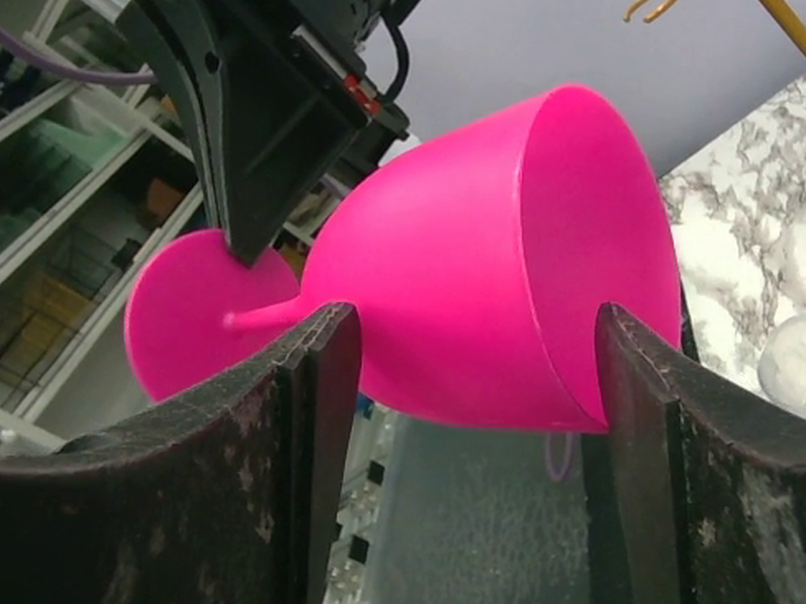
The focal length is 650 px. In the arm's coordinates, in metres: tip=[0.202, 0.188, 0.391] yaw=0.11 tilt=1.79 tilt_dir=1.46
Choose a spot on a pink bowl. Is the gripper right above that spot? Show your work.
Pink bowl: pixel (496, 248)
Spot straight below the gripper: (475, 318)
Error right in the image ≈ 0.015 m
Error up in the image ≈ 0.005 m
Image right, in the arm's axes = (cos(yaw), sin(yaw)) = (cos(0.11), sin(0.11)) = (0.994, 0.110)
Image up, in the arm's axes = (-sin(yaw), cos(yaw)) = (-0.110, 0.994)
Move = error right * image right + error up * image up = 0.015 * (0.994, 0.110) + 0.005 * (-0.110, 0.994) = (0.014, 0.007) m
New position = tip + move = (0.202, 0.188) + (0.014, 0.007) = (0.216, 0.195) m
Distance to move = sqrt(0.014^2 + 0.007^2) = 0.016 m
Lined up (within 0.02 m)? 0.016 < 0.02, so yes
